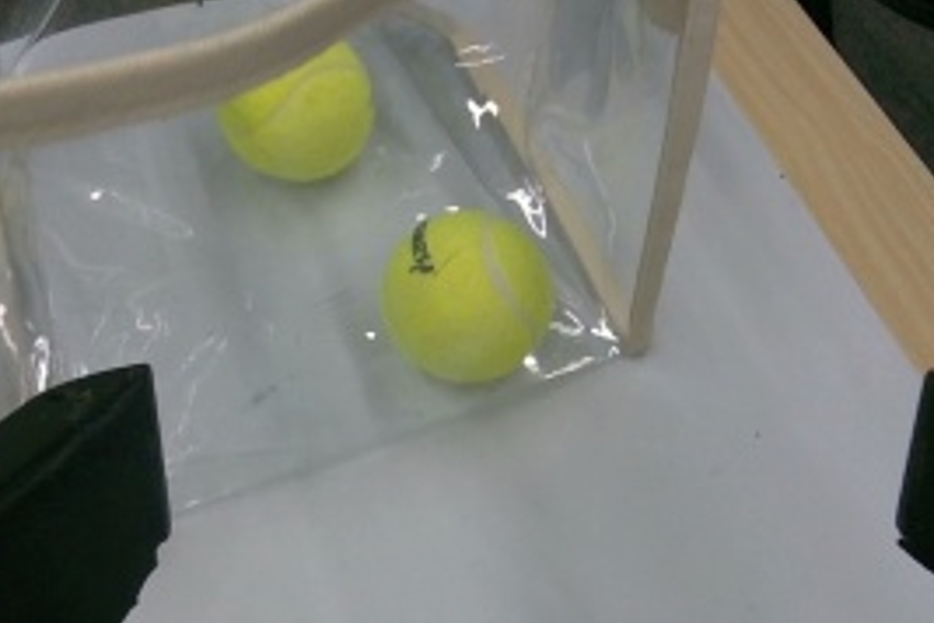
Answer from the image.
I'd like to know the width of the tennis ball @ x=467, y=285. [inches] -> Best guess: 2.4 inches.
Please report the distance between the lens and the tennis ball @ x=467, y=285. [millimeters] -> I'd estimate 273 millimeters.
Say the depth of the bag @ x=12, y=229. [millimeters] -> Roughly 337 millimeters from the viewpoint.
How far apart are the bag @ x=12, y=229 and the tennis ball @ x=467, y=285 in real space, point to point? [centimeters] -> It's about 21.5 centimeters.
